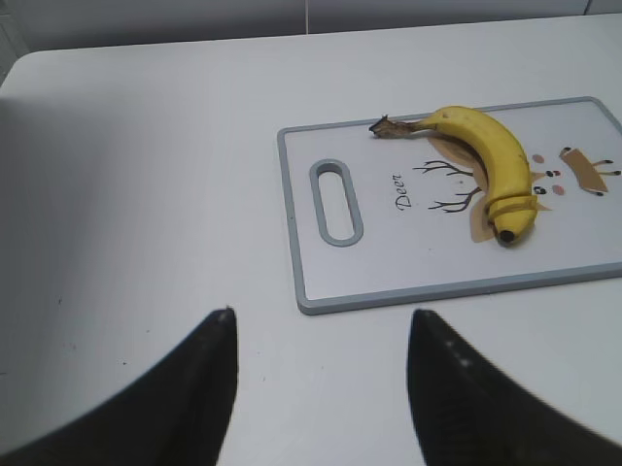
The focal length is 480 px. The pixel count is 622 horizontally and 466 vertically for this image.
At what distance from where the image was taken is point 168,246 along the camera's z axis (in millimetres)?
430

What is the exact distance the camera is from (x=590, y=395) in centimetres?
34.0

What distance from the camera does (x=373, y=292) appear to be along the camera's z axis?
38.8cm

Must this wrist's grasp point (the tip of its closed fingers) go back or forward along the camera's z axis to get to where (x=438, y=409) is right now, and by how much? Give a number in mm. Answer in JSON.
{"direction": "back", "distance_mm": 25}

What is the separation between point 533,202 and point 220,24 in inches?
20.02

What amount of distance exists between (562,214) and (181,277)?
346 millimetres

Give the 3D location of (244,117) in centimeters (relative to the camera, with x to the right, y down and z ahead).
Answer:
(-8.0, -11.5, 54.6)

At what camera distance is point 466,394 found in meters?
0.080

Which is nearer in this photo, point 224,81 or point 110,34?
point 224,81

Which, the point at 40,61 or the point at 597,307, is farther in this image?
the point at 40,61

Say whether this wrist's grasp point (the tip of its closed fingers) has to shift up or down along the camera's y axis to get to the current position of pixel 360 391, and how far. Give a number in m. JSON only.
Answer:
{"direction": "down", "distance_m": 0.092}

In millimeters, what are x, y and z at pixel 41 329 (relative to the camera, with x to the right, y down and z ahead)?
(-215, 88, 379)

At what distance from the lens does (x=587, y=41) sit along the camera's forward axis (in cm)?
63.7

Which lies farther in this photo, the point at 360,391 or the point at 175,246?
the point at 175,246

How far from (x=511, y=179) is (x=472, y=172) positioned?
0.050m

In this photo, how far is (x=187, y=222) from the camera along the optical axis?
44.7cm

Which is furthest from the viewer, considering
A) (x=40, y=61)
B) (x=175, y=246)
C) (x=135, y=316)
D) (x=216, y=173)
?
(x=40, y=61)

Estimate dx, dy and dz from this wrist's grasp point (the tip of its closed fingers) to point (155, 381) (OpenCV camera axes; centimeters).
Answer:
(-3.0, -0.4, -3.7)

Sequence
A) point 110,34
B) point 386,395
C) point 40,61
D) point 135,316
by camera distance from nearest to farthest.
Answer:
point 386,395
point 135,316
point 40,61
point 110,34

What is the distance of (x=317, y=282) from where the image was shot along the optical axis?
1.301ft

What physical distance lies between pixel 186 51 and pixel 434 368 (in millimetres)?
625

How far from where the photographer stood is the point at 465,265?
405 millimetres

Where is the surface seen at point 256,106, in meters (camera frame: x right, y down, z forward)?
(-0.069, -0.131, 0.559)

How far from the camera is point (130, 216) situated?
0.453 metres

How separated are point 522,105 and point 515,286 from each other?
242 millimetres

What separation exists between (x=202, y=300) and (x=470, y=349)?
0.324m

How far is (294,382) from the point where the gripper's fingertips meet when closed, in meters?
0.245
